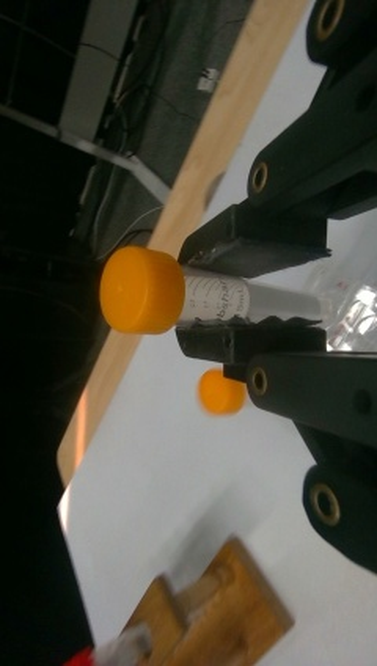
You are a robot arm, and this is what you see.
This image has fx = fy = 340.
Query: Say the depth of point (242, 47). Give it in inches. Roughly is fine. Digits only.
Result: 13
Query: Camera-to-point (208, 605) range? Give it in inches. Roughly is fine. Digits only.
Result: 11
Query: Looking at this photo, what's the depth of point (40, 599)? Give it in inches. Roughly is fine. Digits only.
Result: 42
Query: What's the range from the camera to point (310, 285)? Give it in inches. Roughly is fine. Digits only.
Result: 10
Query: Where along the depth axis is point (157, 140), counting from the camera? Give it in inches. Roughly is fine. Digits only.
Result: 60
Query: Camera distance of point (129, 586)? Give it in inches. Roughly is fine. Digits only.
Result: 16
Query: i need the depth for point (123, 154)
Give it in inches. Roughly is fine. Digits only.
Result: 65
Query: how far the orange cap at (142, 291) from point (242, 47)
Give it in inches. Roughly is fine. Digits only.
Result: 15
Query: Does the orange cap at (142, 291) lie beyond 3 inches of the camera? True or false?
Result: false
